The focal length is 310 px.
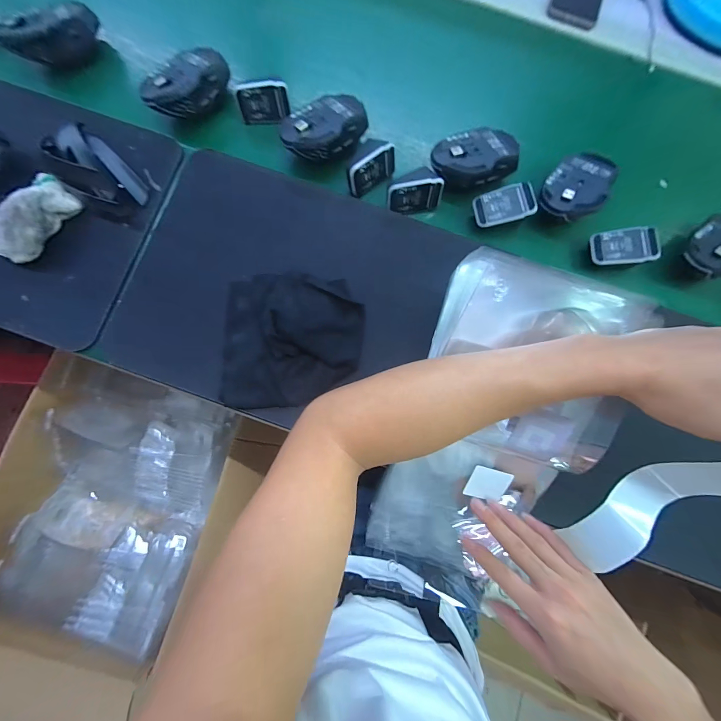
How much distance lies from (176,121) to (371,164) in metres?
0.296

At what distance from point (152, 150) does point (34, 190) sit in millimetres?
139

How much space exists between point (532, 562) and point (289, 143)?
522mm

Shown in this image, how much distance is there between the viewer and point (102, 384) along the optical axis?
2.139ft

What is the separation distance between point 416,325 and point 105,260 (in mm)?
396

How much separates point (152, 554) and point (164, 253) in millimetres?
561

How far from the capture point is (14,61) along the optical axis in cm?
44.3

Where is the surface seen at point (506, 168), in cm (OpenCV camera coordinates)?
(19.0, -24.9, 40.3)

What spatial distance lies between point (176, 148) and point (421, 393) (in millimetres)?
456

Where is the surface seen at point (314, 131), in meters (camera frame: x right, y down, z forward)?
(-0.057, -0.282, 0.381)

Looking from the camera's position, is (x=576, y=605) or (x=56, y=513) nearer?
(x=576, y=605)

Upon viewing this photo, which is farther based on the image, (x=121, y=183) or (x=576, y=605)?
(x=121, y=183)

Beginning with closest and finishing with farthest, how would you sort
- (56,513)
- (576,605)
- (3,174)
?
(576,605) → (3,174) → (56,513)

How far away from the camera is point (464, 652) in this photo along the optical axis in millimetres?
385

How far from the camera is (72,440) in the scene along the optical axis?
615 mm

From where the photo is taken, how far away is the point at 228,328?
374 mm

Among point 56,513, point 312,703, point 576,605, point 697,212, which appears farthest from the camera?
point 56,513

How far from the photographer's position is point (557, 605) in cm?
25.7

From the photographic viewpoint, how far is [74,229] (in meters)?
0.386

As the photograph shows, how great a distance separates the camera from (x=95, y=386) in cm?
65.2

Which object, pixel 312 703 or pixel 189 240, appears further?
pixel 189 240

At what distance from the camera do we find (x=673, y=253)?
1.370 feet

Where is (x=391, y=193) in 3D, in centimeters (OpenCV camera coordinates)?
(3.8, -20.7, 38.4)
